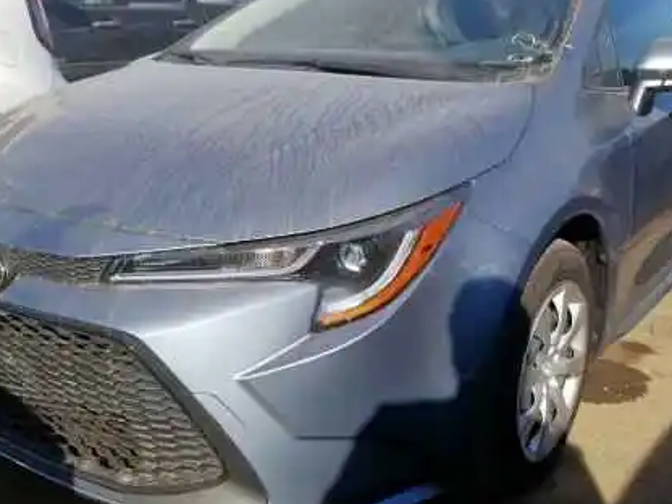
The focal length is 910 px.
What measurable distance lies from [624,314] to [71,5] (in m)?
4.92

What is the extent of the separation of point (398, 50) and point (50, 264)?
1.35m

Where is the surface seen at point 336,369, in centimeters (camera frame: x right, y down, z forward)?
(0, 24, 184)

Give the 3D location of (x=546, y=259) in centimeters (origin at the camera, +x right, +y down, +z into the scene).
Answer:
(52, 2, 226)

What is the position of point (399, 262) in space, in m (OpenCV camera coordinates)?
(0.13, 0.02, 1.91)

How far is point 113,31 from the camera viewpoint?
6.57m

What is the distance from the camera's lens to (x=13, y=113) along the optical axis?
8.94 feet

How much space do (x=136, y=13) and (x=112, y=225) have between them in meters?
5.45

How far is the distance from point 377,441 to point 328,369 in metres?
0.22

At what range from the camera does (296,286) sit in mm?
1844

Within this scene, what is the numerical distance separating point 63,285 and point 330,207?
581mm

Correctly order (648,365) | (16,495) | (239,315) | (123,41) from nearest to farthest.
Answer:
1. (239,315)
2. (16,495)
3. (648,365)
4. (123,41)

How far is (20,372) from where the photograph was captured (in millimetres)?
2011

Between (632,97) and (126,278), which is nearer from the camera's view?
(126,278)

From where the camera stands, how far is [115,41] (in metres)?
6.57

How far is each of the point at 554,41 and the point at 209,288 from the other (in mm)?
1382

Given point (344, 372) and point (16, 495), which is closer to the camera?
point (344, 372)

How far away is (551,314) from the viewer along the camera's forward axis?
8.00ft

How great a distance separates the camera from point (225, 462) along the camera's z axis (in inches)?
73.8

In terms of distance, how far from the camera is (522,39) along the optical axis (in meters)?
2.70

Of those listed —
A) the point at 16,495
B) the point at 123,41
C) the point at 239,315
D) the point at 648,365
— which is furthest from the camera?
the point at 123,41

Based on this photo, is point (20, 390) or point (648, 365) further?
point (648, 365)

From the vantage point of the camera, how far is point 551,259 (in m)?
2.29
